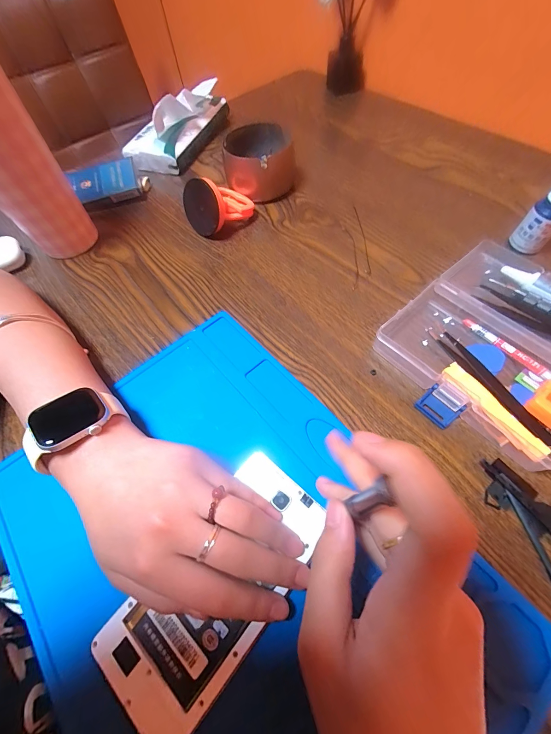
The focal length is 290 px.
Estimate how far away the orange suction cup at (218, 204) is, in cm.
32.5
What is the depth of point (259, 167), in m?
0.326
